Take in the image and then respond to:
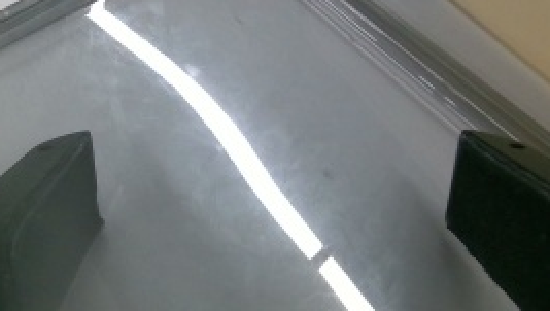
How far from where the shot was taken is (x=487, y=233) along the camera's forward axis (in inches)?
3.22

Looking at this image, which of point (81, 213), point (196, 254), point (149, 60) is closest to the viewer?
point (81, 213)

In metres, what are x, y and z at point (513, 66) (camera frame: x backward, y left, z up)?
(-0.134, -0.068, 0.026)

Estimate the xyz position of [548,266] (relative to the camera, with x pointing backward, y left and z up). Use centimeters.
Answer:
(-6.8, -3.8, -1.6)

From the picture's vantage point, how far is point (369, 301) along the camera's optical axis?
10.2 centimetres

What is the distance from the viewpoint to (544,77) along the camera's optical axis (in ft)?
0.430

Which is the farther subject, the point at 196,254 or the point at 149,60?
the point at 149,60

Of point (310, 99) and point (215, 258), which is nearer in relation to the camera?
point (215, 258)

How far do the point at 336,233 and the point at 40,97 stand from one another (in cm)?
8.4

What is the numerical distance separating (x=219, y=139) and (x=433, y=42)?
7.1 cm

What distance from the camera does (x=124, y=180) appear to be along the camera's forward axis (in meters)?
0.106

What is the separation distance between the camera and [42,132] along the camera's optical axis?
0.109m

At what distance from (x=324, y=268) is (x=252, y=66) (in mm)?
57

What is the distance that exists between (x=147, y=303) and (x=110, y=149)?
0.039 metres

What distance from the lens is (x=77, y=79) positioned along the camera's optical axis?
117 millimetres

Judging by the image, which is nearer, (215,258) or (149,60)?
(215,258)

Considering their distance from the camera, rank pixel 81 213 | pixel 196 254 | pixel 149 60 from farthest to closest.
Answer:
pixel 149 60 > pixel 196 254 > pixel 81 213

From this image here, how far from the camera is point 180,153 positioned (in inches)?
4.37

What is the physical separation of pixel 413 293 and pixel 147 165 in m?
0.068

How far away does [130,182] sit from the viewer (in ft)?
0.349

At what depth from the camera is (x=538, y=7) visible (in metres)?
0.119

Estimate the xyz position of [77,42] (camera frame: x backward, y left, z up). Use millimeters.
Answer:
(-122, 57, 32)

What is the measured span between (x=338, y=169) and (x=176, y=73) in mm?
51
